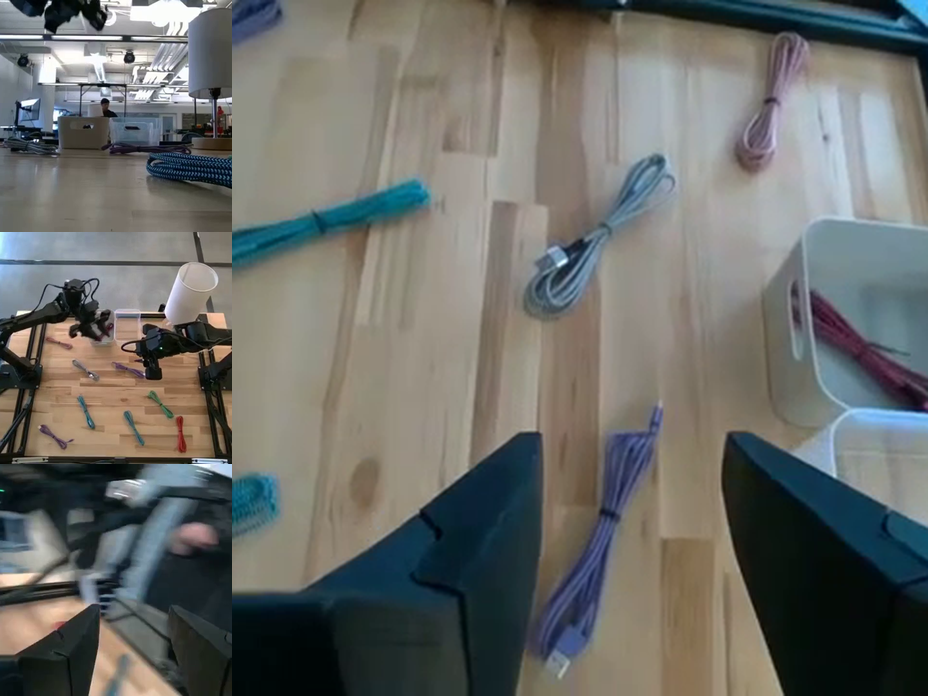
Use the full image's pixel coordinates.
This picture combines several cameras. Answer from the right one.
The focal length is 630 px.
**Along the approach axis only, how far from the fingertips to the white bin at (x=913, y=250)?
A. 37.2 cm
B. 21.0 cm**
A

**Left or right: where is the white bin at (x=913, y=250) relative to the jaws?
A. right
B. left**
A

